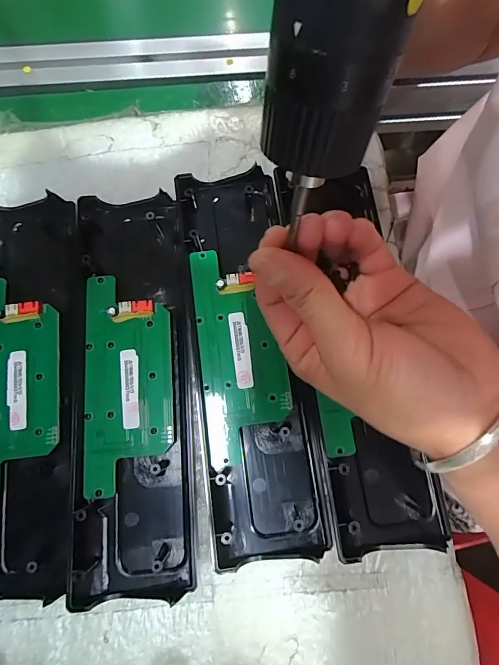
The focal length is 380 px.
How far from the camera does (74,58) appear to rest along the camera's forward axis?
31.8 cm

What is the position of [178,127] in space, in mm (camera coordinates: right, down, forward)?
(-55, -157, 291)

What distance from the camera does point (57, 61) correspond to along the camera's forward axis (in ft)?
1.040

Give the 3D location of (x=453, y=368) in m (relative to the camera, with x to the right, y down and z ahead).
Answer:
(0.081, 0.014, 0.151)

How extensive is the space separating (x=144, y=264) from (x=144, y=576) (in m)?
0.196

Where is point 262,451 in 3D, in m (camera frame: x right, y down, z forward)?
(0.008, 0.075, 0.238)

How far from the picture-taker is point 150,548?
0.225 metres

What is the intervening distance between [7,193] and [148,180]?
0.346 ft

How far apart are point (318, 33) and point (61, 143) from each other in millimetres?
268

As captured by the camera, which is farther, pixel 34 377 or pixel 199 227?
pixel 199 227

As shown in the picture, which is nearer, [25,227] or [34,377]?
[34,377]

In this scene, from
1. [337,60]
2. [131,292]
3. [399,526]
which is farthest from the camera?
[131,292]

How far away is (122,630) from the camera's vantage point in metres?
0.219

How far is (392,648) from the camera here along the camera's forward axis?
0.710 feet

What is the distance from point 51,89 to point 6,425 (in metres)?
0.269

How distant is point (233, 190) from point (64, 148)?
135 mm

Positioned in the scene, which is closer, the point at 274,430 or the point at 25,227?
the point at 274,430

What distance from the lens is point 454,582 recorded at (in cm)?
22.3

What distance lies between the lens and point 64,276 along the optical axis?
0.855 ft

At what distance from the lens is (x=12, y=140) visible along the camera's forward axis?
0.959 ft

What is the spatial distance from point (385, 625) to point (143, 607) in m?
0.140

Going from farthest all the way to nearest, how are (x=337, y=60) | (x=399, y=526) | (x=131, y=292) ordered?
(x=131, y=292) > (x=399, y=526) > (x=337, y=60)

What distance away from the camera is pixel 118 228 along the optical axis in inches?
10.64
